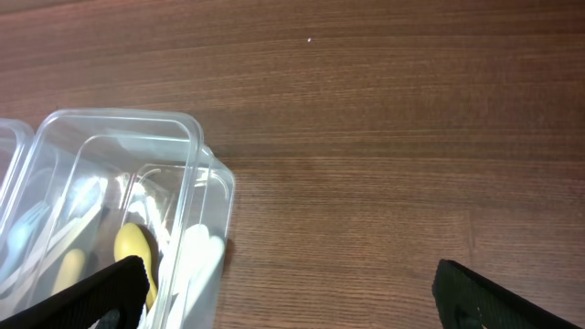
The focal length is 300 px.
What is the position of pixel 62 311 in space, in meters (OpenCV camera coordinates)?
(-0.048, 0.031, 0.061)

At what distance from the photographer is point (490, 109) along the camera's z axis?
10.12 inches

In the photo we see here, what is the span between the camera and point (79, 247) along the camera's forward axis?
28.8 cm

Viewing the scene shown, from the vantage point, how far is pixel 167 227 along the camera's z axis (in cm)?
27.7

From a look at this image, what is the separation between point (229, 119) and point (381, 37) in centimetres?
17.4

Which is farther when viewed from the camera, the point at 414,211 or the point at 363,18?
the point at 363,18

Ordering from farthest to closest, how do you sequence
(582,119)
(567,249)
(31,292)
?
1. (31,292)
2. (582,119)
3. (567,249)

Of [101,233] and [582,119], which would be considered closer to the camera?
[582,119]

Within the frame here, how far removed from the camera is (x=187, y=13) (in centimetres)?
35.3

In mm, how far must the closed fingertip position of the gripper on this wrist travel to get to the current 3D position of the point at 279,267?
165

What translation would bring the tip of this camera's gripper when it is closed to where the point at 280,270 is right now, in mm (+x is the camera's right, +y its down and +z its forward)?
(-8, 55, 155)

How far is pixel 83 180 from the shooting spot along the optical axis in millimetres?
307

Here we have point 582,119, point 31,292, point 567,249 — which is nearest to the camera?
point 567,249

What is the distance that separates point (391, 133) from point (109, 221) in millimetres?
283

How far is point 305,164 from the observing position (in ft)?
0.89

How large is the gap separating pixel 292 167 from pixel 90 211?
0.21 metres

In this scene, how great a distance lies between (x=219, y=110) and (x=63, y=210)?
7.56 inches

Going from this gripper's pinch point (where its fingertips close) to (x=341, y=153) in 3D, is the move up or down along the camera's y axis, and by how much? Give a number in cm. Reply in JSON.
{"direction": "up", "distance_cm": 4.3}

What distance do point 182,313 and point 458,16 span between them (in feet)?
1.21

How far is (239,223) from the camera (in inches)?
10.52

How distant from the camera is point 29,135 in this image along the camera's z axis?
0.698 ft

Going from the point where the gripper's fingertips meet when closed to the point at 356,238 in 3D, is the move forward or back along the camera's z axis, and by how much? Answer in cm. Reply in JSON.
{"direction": "forward", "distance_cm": 15.1}

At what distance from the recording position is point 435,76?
275 mm

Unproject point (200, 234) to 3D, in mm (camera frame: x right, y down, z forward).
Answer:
(-77, 62, 257)

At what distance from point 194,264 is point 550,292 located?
0.27m

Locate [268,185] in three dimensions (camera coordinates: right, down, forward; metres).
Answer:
(-0.020, 0.020, 0.273)

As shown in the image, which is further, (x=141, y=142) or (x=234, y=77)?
(x=234, y=77)
